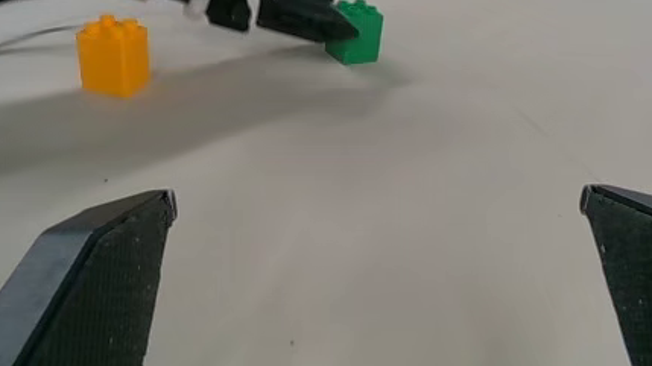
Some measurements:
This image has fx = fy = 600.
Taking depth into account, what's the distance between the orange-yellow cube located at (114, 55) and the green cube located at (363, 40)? 17.9 centimeters
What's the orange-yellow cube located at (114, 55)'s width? 4.0 centimeters
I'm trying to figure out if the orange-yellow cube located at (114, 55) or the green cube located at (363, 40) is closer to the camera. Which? the orange-yellow cube
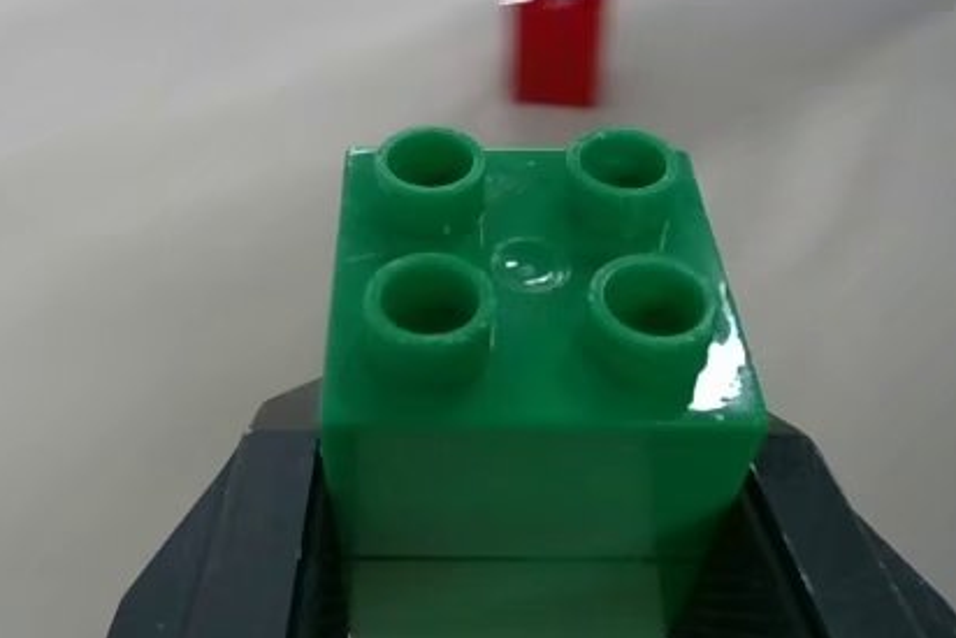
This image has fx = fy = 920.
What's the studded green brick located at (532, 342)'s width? 3.3 centimeters
